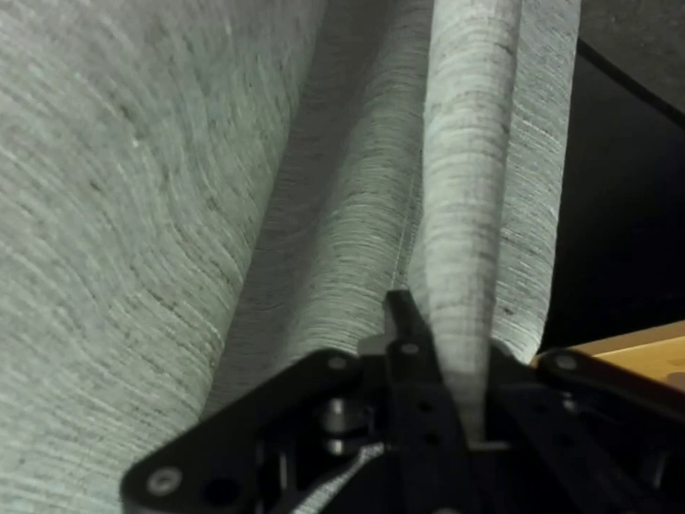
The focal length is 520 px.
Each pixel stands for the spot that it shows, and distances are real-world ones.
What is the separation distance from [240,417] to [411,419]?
0.03 metres

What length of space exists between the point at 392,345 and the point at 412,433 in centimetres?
4.0

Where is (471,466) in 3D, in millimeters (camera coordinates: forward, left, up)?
(83, -20, -33)

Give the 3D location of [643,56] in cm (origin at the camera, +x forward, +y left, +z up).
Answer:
(143.0, -79.4, 53.1)

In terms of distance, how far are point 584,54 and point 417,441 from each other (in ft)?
5.14

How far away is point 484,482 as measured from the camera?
3.47 inches

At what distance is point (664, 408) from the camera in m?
0.11

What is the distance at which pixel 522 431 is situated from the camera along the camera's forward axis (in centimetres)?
9.3

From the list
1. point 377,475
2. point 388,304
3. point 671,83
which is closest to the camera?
point 377,475

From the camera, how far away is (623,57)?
1.44 m

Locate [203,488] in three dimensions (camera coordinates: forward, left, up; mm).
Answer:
(84, 23, -38)

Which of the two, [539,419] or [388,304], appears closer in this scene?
[539,419]

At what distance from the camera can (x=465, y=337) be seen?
13.1 centimetres

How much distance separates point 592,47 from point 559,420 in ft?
5.22

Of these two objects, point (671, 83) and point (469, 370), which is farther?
point (671, 83)

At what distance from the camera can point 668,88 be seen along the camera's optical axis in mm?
1487

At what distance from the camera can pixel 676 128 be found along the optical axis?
1.50m

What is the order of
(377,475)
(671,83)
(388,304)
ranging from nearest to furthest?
(377,475) → (388,304) → (671,83)

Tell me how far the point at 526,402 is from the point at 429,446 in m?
0.02

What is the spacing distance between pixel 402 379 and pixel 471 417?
0.02 m

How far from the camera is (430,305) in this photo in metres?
0.14

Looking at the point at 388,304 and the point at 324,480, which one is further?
the point at 388,304

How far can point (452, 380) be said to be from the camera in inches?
4.83
